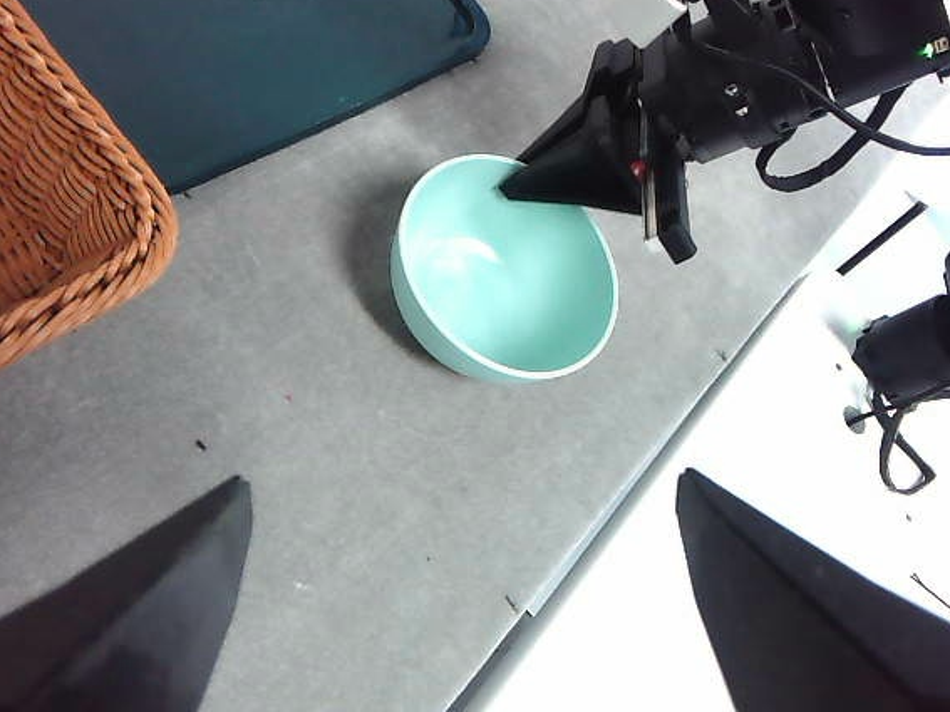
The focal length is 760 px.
1. Find the left/right offset of the wicker basket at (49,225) relative to the tips of the gripper. A rough figure will do. Write numbers in words.
left seventeen centimetres
2. Along the gripper's pointing direction, would the wicker basket lie beyond a 10 centimetres advance? True or false?
true
